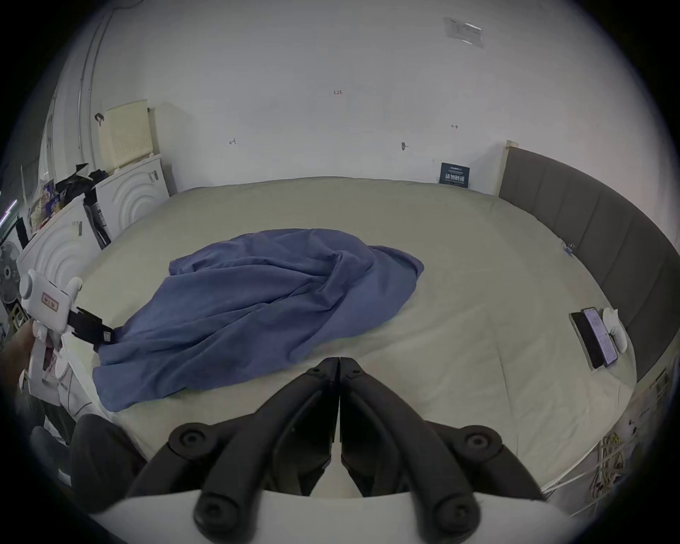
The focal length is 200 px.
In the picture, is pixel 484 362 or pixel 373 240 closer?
pixel 484 362

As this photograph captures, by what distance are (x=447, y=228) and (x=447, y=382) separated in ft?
1.383

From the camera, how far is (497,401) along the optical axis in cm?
16.8

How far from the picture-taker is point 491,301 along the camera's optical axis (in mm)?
291

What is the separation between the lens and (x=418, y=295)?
31.5 centimetres

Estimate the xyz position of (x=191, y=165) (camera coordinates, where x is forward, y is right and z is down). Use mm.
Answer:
(1018, -1032, -746)

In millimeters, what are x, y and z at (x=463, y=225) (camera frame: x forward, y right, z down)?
(515, 365, -140)

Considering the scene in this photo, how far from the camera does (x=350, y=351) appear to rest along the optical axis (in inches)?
9.69

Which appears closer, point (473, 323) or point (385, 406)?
point (385, 406)

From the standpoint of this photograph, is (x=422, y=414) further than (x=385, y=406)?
Yes

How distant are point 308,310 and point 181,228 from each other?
64.3cm

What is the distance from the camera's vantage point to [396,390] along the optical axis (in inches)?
8.01

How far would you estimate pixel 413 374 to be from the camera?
0.709ft

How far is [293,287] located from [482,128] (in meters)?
1.224

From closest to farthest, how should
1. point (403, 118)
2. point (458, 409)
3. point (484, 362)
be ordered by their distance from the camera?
point (458, 409)
point (484, 362)
point (403, 118)

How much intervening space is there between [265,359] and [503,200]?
3.721 feet

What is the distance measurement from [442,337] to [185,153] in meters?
1.686

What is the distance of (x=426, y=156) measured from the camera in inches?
34.85

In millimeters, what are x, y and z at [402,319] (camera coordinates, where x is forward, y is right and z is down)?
(279, 91, 69)

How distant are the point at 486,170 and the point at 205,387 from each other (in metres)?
1.395

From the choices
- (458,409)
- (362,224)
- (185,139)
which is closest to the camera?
(458,409)

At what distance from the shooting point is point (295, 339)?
0.237 metres

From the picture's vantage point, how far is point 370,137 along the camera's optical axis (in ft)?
2.851
